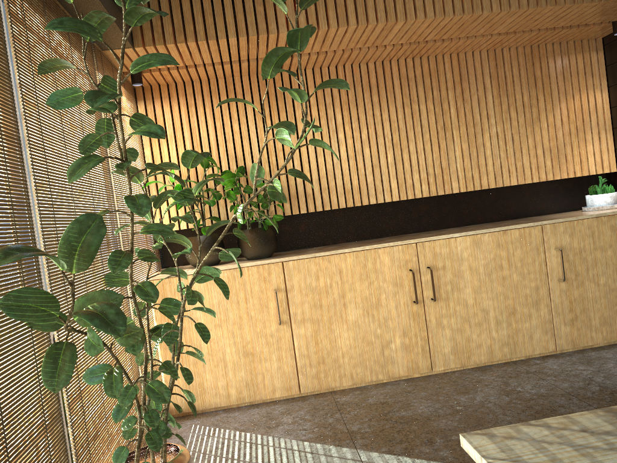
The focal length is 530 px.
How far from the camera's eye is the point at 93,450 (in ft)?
9.07

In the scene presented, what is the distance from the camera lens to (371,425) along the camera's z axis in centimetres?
400

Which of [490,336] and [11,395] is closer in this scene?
[11,395]

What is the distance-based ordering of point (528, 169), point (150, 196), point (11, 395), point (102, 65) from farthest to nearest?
point (528, 169), point (102, 65), point (150, 196), point (11, 395)

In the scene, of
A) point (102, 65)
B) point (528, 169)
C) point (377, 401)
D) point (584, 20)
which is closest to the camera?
point (102, 65)

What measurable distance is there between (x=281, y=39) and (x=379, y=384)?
123 inches

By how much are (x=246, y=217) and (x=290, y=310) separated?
3.13 feet

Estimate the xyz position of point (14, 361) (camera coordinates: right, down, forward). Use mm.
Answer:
(-1126, 497, 2043)

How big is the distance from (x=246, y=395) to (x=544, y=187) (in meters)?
3.85

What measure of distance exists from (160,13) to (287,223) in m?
3.69

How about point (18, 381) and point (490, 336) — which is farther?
point (490, 336)

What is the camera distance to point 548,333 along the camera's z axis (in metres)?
5.04

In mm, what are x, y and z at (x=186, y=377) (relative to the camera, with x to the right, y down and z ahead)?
(-631, 752, 2763)

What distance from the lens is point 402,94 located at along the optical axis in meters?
5.48

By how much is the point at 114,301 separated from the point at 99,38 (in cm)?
103

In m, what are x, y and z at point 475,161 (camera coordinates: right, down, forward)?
(1.74, -0.73, 5.56)

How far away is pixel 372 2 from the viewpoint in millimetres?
4260

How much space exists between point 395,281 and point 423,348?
2.21ft

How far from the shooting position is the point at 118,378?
8.04ft

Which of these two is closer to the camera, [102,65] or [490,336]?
[102,65]

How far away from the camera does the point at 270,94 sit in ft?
17.5

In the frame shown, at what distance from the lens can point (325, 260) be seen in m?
4.81

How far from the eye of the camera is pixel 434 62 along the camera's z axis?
5.49m
